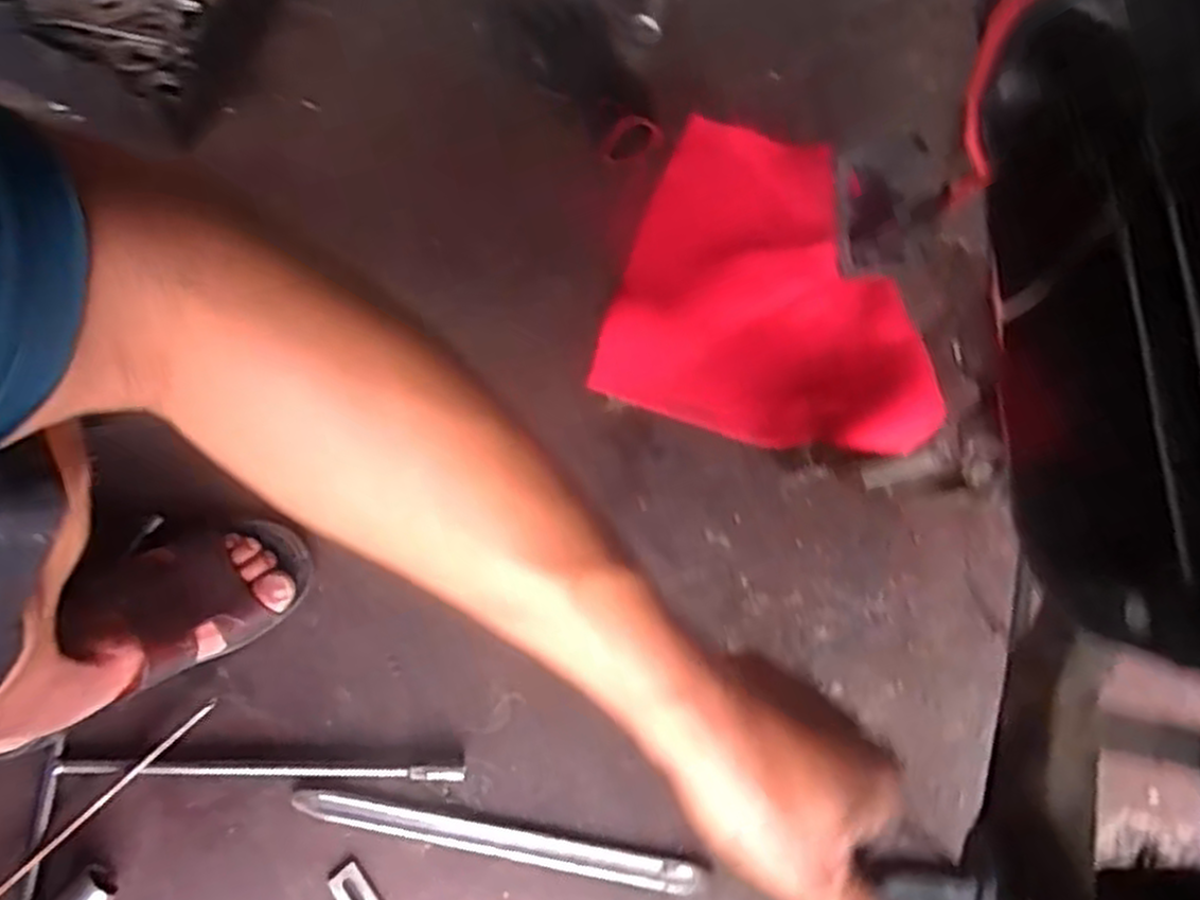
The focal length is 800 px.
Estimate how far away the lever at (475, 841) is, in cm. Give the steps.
Opposite edges: (293, 803), (706, 883)
True span ≈ 28.8 cm
Span in pixels = √((706 − 293)² + (883 − 803)²) = 421 px
Distance from the camera = focal length × true span ÷ span in pixels = 800 × 28.8 ÷ 421 = 54.7 cm
